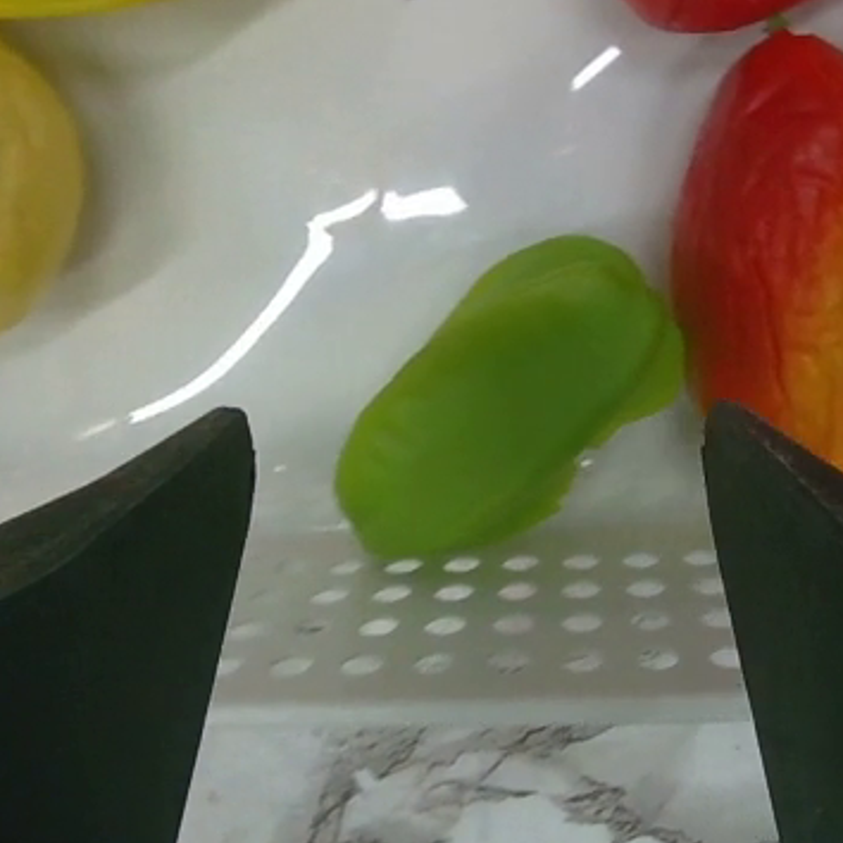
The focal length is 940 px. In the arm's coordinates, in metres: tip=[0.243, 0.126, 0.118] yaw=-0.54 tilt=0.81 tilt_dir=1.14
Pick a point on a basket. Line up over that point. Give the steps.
Basket: at (463, 646)
Going straight down, the gripper lands at: (511, 383)
Offset right in the image ≈ -0.010 m
Offset up in the image ≈ -0.054 m
Image right, in the arm's axes = (cos(yaw), sin(yaw)) = (cos(-0.54), sin(-0.54)) = (0.858, -0.514)
Image up, in the arm's axes = (-sin(yaw), cos(yaw)) = (0.514, 0.858)
Move = offset right · image right + offset up · image up = -0.010 · (0.858, -0.514) + (-0.054) · (0.514, 0.858) = (-0.036, -0.041) m
New position = tip + move = (0.243, 0.126) + (-0.036, -0.041) = (0.207, 0.085) m
Length of the move = √((-0.036)² + (-0.041)²) = 0.055 m
Already lined up (within 0.02 m)? 0.055 ≥ 0.02, so no
